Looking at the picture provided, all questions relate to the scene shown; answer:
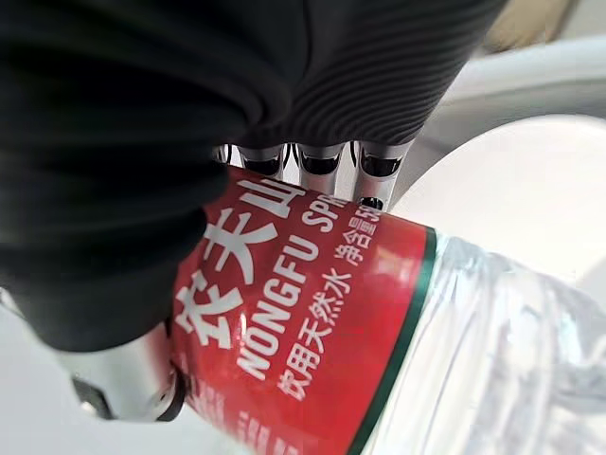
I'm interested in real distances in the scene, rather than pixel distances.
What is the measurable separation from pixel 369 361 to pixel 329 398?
1.3 centimetres

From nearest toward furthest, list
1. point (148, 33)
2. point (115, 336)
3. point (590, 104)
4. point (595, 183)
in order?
point (148, 33) < point (115, 336) < point (595, 183) < point (590, 104)

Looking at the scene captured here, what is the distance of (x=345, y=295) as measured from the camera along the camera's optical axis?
0.246ft

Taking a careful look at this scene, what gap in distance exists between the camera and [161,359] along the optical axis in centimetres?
7.3

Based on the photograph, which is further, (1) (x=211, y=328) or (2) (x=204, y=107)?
(1) (x=211, y=328)

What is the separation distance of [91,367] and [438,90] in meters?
0.103

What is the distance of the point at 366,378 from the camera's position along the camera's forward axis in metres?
0.069

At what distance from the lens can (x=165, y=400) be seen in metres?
0.076

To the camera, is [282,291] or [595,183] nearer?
[282,291]

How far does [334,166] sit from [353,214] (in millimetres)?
53

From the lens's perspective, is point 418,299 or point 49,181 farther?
point 418,299

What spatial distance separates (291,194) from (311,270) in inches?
1.08

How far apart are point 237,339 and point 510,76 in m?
0.422

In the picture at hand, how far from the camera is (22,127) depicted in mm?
38

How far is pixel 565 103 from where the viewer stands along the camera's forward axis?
285mm

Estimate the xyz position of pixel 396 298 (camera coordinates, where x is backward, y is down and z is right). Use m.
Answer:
(-0.074, 0.015, 0.027)

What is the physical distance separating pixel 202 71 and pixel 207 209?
4.7 centimetres

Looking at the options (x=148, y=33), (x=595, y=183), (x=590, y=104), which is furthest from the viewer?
(x=590, y=104)

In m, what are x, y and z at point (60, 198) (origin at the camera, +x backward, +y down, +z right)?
(-0.043, -0.006, -0.035)

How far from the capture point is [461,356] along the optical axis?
2.72 inches

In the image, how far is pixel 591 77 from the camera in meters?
0.252

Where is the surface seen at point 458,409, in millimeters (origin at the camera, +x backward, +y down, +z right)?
(-67, 40, 39)

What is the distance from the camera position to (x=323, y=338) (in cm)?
7.2
